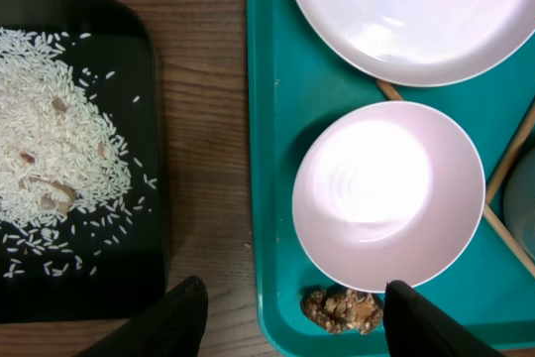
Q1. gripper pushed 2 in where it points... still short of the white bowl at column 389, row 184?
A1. yep

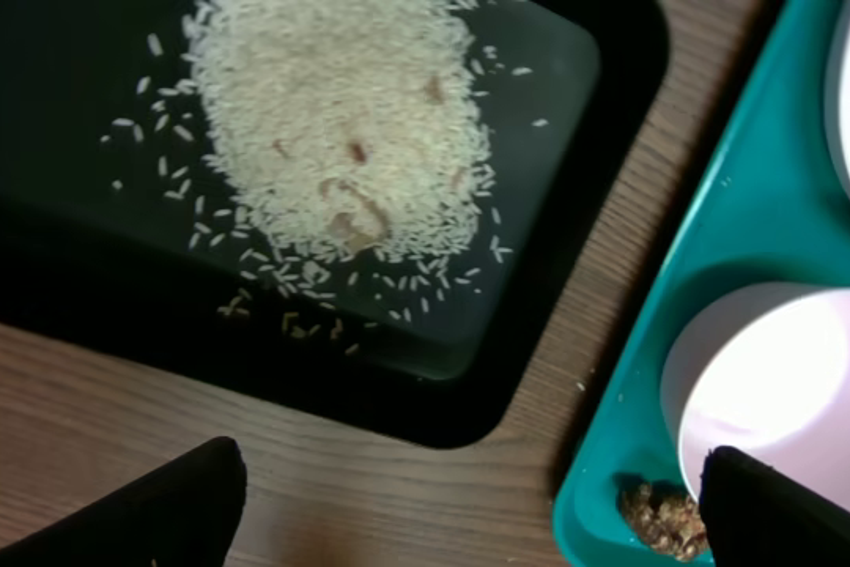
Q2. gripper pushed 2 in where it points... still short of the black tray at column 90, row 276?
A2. yep

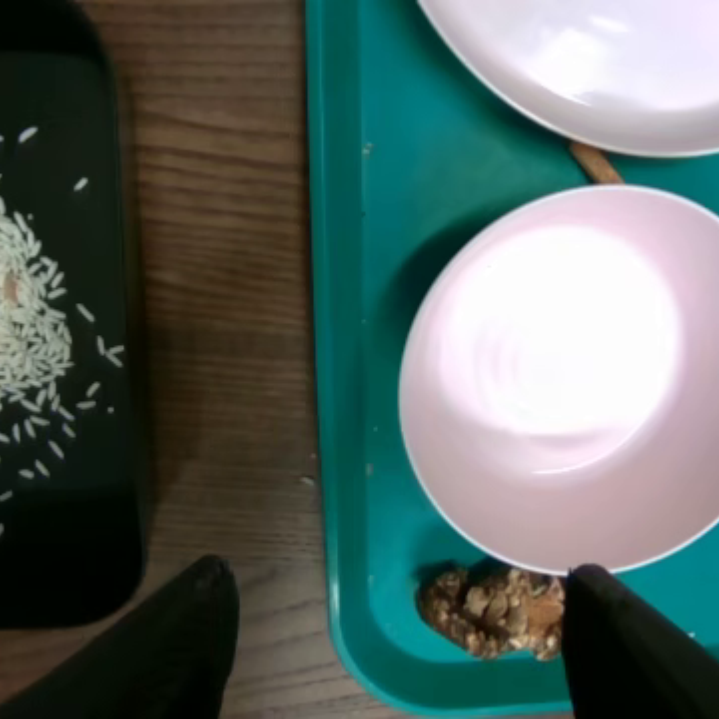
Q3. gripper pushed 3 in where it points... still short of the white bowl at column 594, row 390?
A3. yep

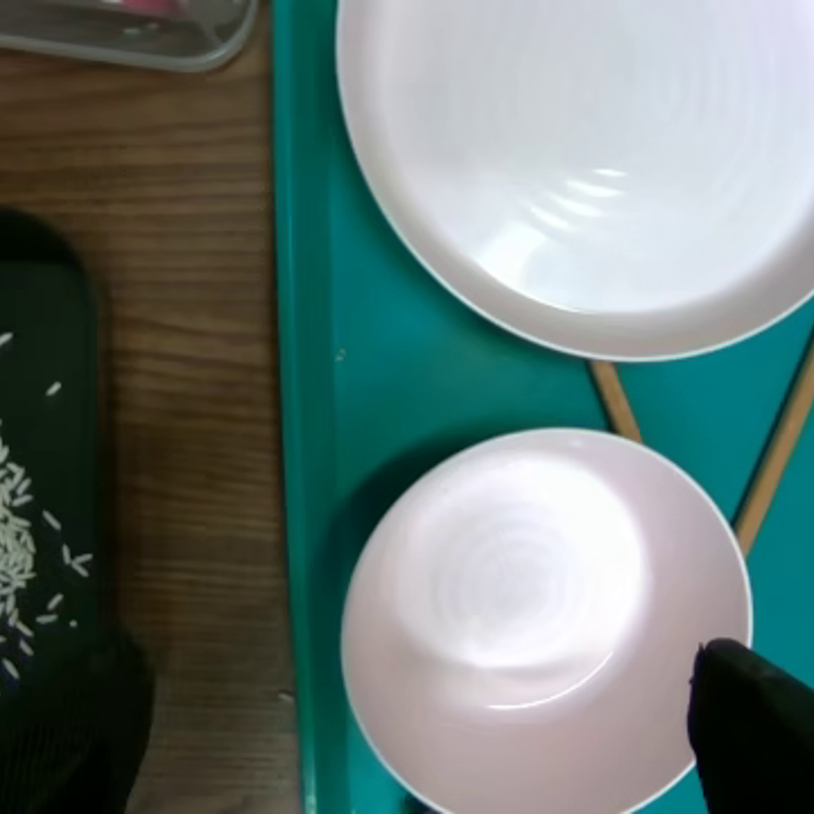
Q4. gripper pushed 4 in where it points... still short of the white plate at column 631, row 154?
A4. yep

